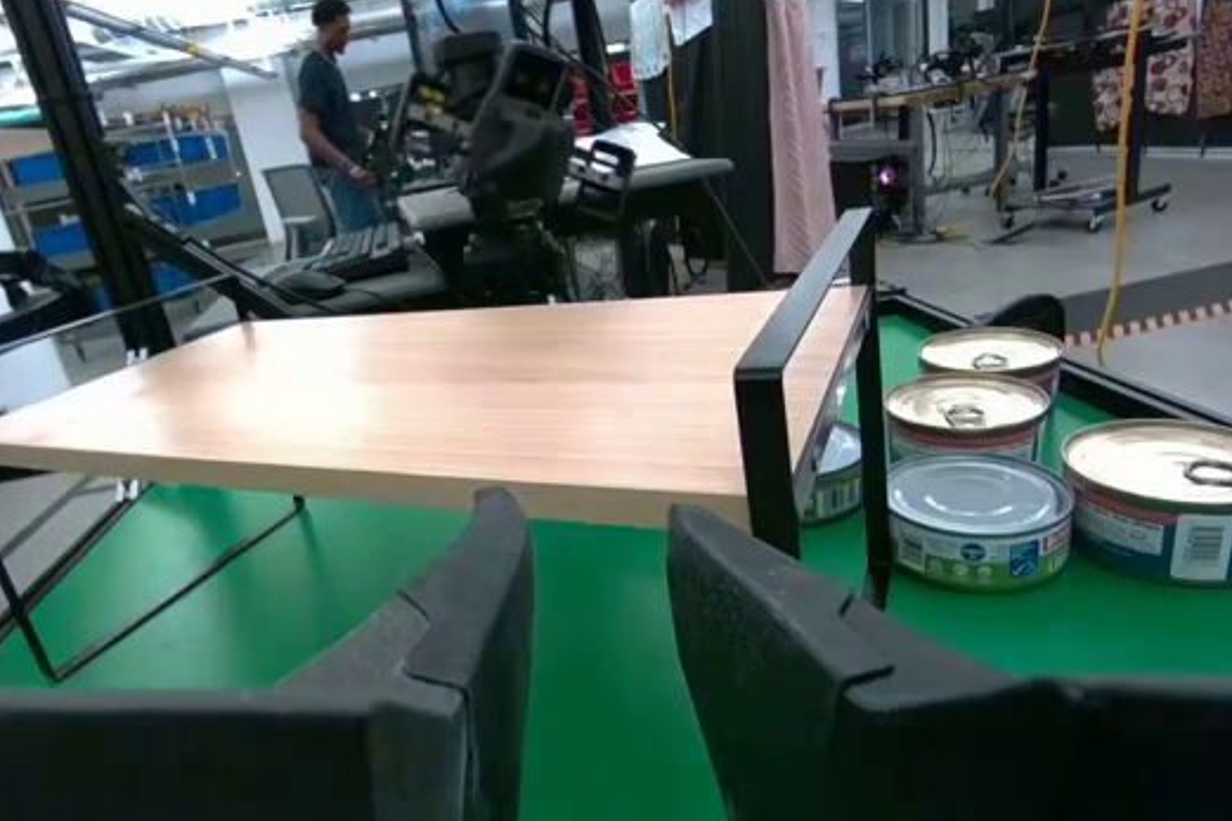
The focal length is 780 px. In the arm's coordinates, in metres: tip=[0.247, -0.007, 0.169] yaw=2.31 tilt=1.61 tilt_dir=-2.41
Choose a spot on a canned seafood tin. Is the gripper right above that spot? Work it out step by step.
Canned seafood tin: pixel (1174, 479)
Where the gripper would land: below the picture
Error right in the picture ≈ 0.258 m
Error up in the picture ≈ 0.213 m
Picture right, in the arm's axes = (cos(yaw), sin(yaw)) = (cos(2.31), sin(2.31)) = (-0.674, 0.739)
Picture up, in the arm's axes = (-sin(yaw), cos(yaw)) = (-0.739, -0.674)
Move = error right × picture right + error up × picture up = 0.258 × (-0.674, 0.739) + 0.213 × (-0.739, -0.674) = (-0.331, 0.047) m
New position = tip + move = (0.247, -0.007) + (-0.331, 0.047) = (-0.084, 0.040) m
Distance to move = √((-0.331)² + 0.047²) = 0.334 m
Lined up (within 0.02 m)? 0.334 ≥ 0.02, so no
